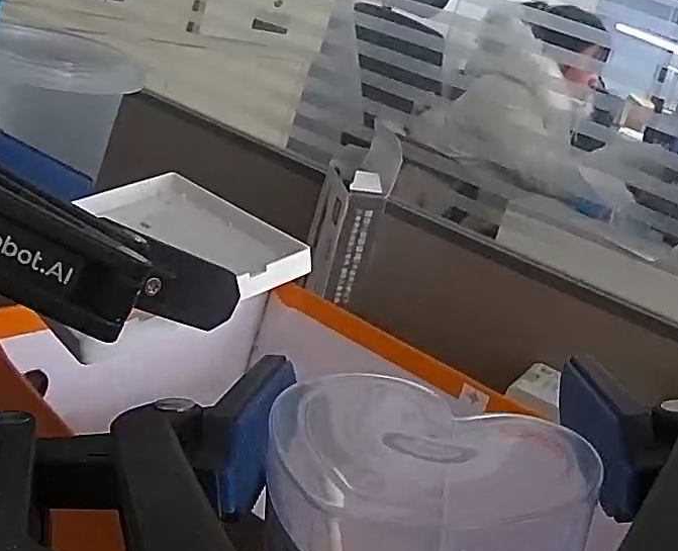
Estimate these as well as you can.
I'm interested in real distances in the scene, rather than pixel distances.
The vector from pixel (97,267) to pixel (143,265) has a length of 1.0 cm.
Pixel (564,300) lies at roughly 49.1 cm from the camera.
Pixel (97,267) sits 14.8 cm from the camera.
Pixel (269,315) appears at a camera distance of 43.9 cm.
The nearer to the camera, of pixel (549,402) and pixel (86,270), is pixel (86,270).
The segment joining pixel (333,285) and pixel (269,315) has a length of 7.6 cm.
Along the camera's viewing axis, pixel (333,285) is 50.3 cm out.
